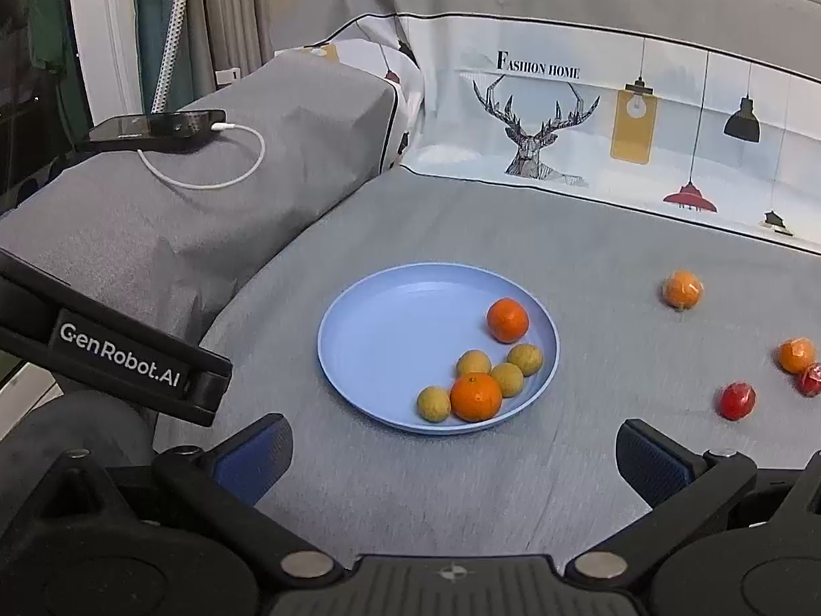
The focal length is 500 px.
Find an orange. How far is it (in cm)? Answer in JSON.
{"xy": [477, 393], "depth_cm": 35.4}
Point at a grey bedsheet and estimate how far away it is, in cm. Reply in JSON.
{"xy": [536, 484], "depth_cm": 32.5}
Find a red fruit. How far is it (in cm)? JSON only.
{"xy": [736, 403], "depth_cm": 35.8}
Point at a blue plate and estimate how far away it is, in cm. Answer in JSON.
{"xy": [395, 336], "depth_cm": 43.0}
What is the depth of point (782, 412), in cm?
36.6
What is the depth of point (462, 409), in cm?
35.3
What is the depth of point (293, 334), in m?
0.428
